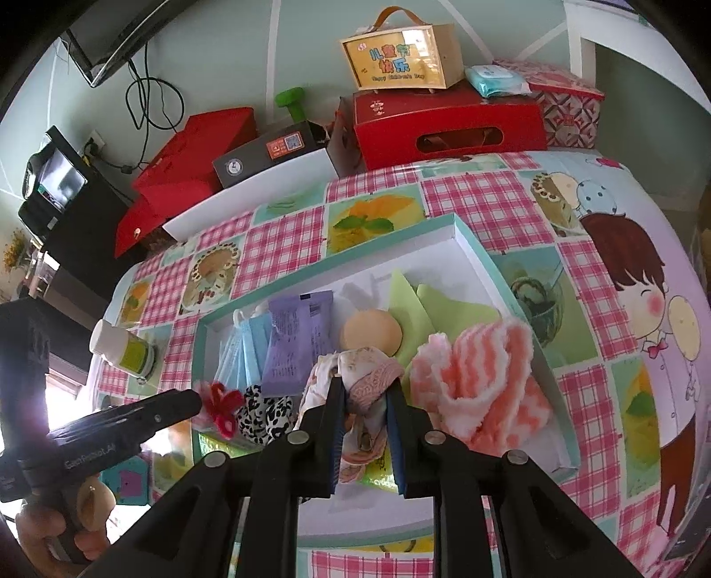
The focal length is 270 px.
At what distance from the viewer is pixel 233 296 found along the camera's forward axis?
1.025ft

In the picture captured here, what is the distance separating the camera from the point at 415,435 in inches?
3.00

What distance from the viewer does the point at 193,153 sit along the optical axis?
1.368ft

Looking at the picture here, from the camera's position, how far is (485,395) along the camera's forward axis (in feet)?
0.36

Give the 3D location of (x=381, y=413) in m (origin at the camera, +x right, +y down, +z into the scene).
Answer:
(0.009, 0.044, 0.115)

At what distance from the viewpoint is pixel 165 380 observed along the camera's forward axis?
29.2 cm

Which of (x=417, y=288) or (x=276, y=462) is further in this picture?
(x=417, y=288)

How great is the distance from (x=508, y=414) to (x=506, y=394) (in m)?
0.01

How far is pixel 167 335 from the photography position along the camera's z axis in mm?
334

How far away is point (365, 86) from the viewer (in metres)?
0.42

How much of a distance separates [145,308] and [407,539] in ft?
1.71

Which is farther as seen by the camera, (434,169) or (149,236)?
(149,236)

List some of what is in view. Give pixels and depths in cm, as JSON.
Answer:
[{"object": "pink-and-white knitted cloth", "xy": [480, 378], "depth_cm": 12.4}, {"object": "floral pink scrunchie", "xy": [367, 374], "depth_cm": 11.6}]

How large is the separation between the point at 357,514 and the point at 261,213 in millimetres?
396

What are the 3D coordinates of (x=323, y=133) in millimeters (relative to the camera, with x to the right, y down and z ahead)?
(-58, -285, 362)

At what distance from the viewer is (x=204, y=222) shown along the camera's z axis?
0.46 meters

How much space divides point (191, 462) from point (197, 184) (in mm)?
454

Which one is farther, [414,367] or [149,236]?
[149,236]
